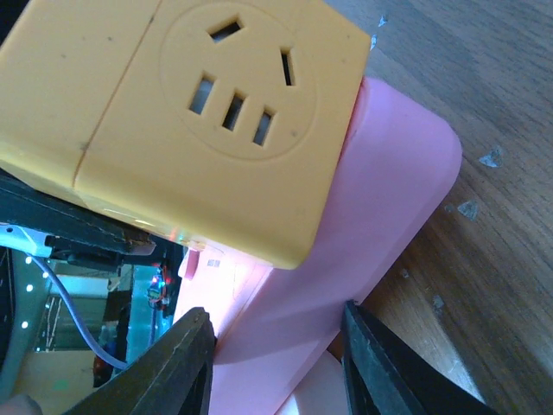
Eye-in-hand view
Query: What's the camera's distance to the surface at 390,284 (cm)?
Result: 11.8 centimeters.
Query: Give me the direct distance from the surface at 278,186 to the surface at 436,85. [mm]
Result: 83 millimeters.
